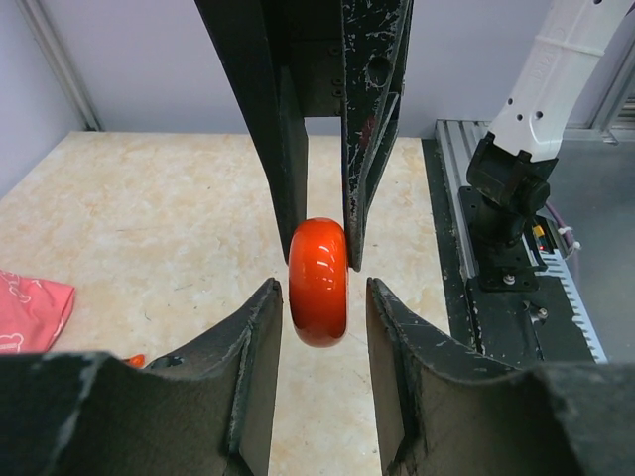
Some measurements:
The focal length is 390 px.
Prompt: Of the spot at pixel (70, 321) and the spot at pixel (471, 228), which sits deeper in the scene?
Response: The spot at pixel (471, 228).

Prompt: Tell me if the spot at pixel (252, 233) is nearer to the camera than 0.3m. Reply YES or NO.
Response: NO.

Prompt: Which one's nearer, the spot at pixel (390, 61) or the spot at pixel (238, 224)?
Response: The spot at pixel (390, 61).

